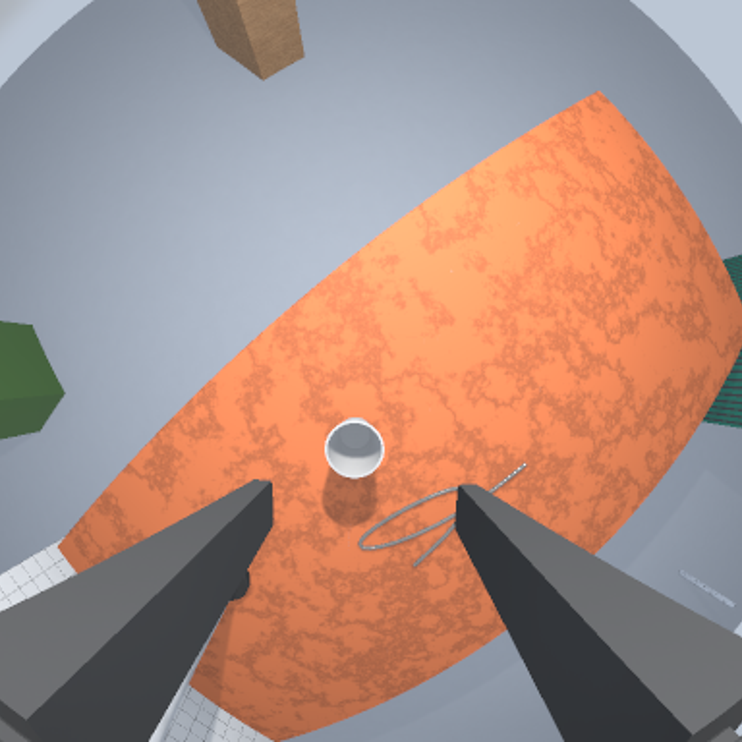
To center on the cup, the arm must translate left.
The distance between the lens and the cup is 50.7 centimeters.
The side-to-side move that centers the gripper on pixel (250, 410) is 17.2 centimeters to the left.
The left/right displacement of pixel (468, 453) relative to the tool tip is 15.3 centimeters to the right.
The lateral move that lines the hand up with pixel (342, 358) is 3.4 centimeters to the left.
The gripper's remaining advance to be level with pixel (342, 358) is 38.8 centimeters.
